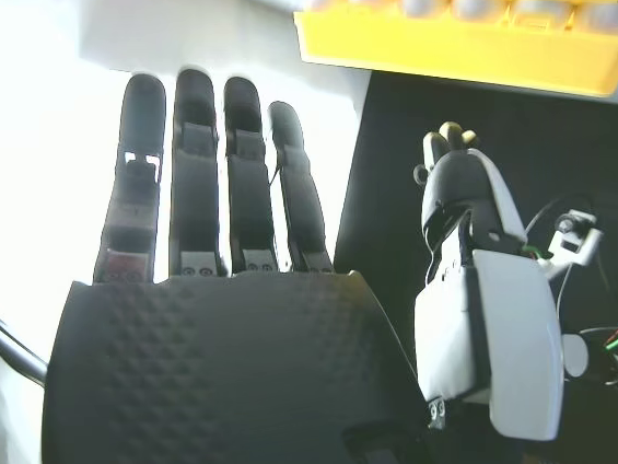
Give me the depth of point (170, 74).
43 cm or so.
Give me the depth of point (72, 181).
39 cm or so.
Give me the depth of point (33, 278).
39 cm or so.
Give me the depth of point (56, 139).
37 cm or so.
